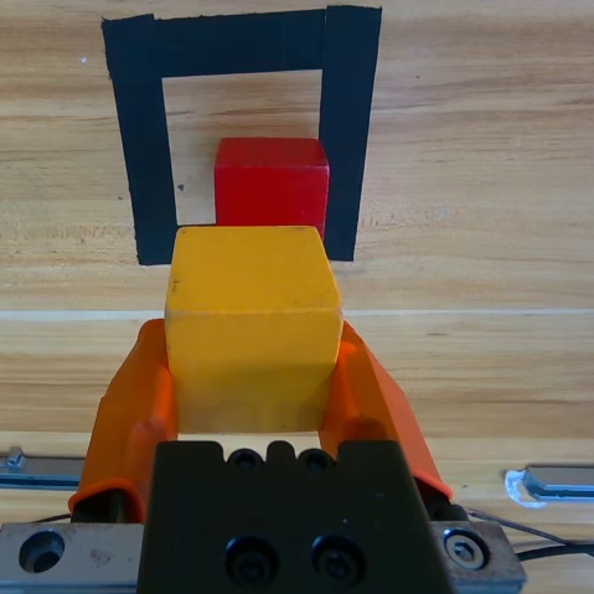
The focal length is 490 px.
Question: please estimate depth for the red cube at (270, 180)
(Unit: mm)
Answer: Approximately 168 mm

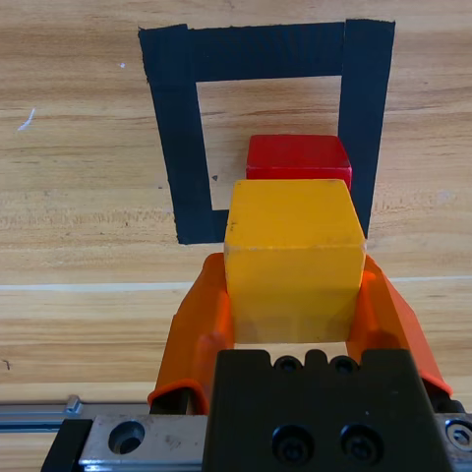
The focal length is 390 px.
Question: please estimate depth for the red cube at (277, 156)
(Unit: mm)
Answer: Approximately 153 mm

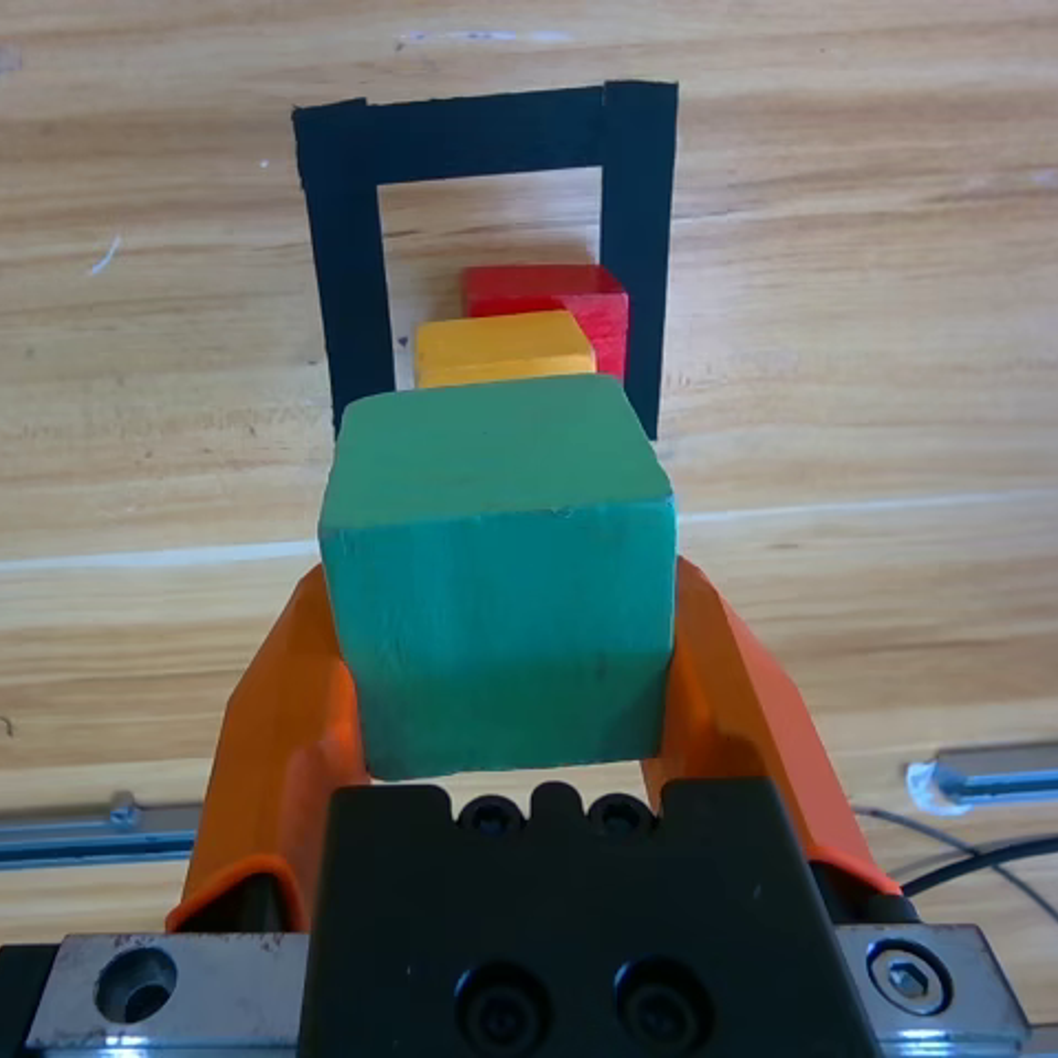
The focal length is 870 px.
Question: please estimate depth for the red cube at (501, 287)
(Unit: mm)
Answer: Approximately 226 mm

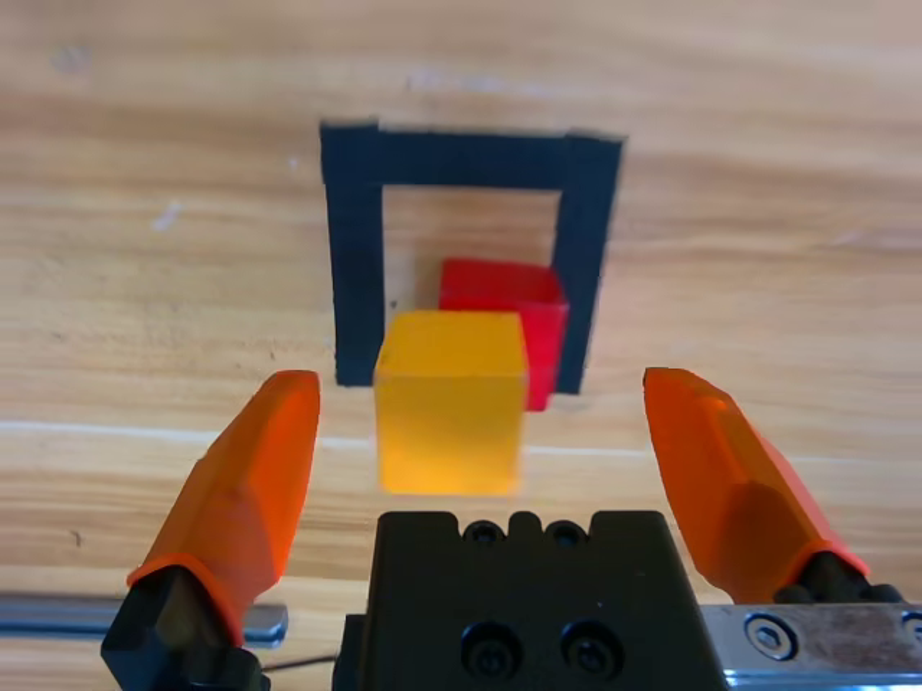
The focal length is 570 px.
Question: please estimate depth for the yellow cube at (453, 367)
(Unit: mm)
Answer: Approximately 145 mm

